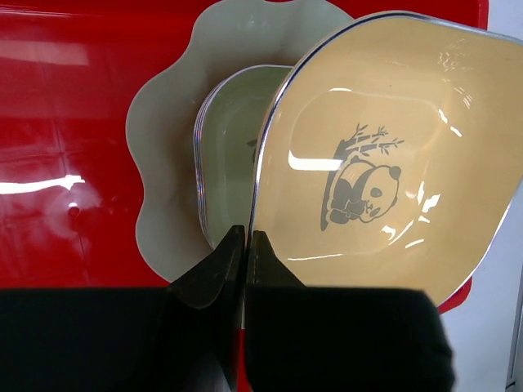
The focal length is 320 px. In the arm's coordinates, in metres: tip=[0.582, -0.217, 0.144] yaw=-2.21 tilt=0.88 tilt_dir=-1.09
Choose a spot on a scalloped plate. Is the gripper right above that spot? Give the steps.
Scalloped plate: at (163, 163)
Where the gripper would land: (205, 214)
Error right in the image ≈ -0.027 m
Error up in the image ≈ 0.032 m
Image right, in the arm's axes = (cos(yaw), sin(yaw)) = (cos(-2.21), sin(-2.21)) = (-0.597, -0.803)
Image up, in the arm's axes = (-sin(yaw), cos(yaw)) = (0.803, -0.597)
Move = error right * image right + error up * image up = -0.027 * (-0.597, -0.803) + 0.032 * (0.803, -0.597) = (0.042, 0.003) m
Target = tip + move = (0.582, -0.217) + (0.042, 0.003) = (0.624, -0.214) m
Distance to move = sqrt(0.042^2 + 0.003^2) = 0.042 m
Lined up (within 0.02 m)? 0.042 >= 0.02, so no
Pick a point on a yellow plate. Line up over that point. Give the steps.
Yellow plate: at (384, 163)
Where the gripper would land: (205, 214)
Error right in the image ≈ 0.074 m
Error up in the image ≈ 0.033 m
Image right, in the arm's axes = (cos(yaw), sin(yaw)) = (cos(-2.21), sin(-2.21)) = (-0.597, -0.803)
Image up, in the arm's axes = (-sin(yaw), cos(yaw)) = (0.803, -0.597)
Move = error right * image right + error up * image up = 0.074 * (-0.597, -0.803) + 0.033 * (0.803, -0.597) = (-0.018, -0.079) m
Target = tip + move = (0.582, -0.217) + (-0.018, -0.079) = (0.564, -0.296) m
Distance to move = sqrt((-0.018)^2 + (-0.079)^2) = 0.081 m
Lined up already (within 0.02 m)? 0.081 >= 0.02, so no
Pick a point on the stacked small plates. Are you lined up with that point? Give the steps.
Stacked small plates: at (233, 122)
Where the gripper would land: (205, 214)
Error right in the image ≈ 0.024 m
Error up in the image ≈ 0.060 m
Image right, in the arm's axes = (cos(yaw), sin(yaw)) = (cos(-2.21), sin(-2.21)) = (-0.597, -0.803)
Image up, in the arm's axes = (-sin(yaw), cos(yaw)) = (0.803, -0.597)
Move = error right * image right + error up * image up = 0.024 * (-0.597, -0.803) + 0.060 * (0.803, -0.597) = (0.034, -0.055) m
Target = tip + move = (0.582, -0.217) + (0.034, -0.055) = (0.616, -0.272) m
Distance to move = sqrt(0.034^2 + (-0.055)^2) = 0.065 m
Lined up (within 0.02 m)? 0.065 >= 0.02, so no
